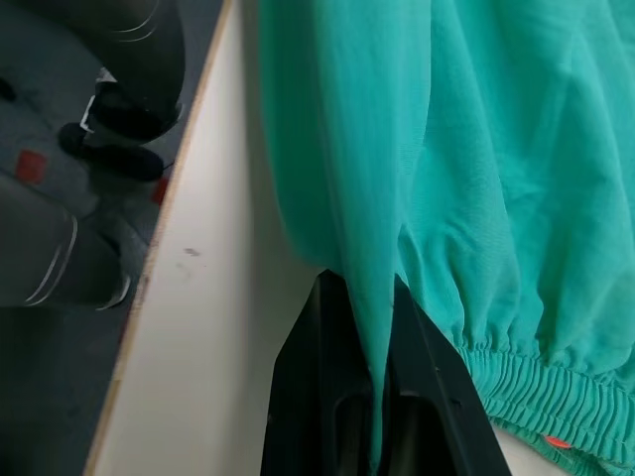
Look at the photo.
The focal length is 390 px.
distance to the point at column 516, row 267 minus distance to the point at column 374, row 67: 37 millimetres.
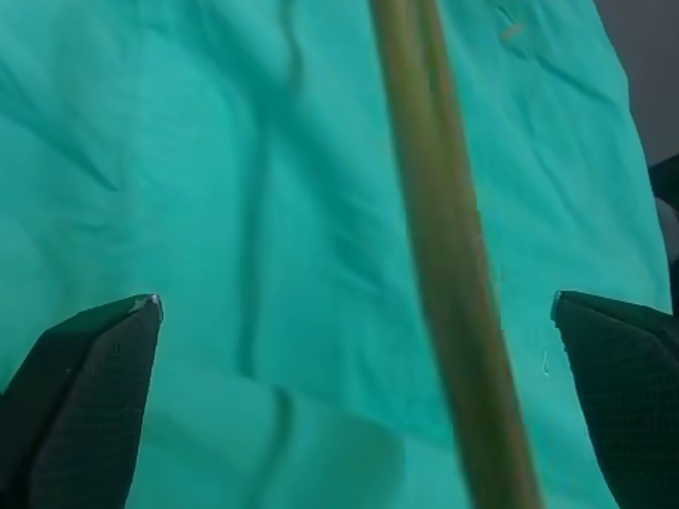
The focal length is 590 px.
distance to the point at column 216, row 186 minus distance to the point at column 95, row 442: 109 millimetres.
